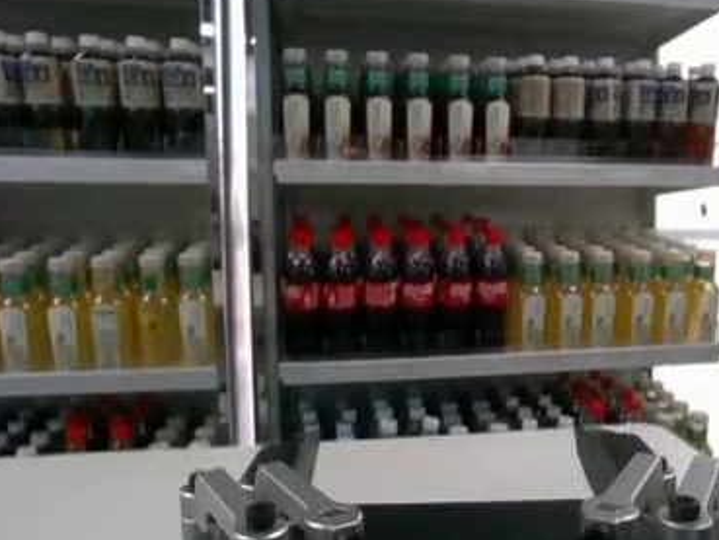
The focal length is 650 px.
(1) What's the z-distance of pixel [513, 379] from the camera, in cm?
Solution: About 146.0 centimetres.
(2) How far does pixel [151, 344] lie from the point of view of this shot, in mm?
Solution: Its depth is about 1186 millimetres.
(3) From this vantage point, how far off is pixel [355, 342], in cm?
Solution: Around 121.8 centimetres.
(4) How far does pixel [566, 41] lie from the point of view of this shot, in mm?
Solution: 1458 millimetres from the camera.
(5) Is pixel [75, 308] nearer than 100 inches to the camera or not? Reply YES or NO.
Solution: YES
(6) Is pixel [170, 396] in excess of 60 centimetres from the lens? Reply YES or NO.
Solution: YES
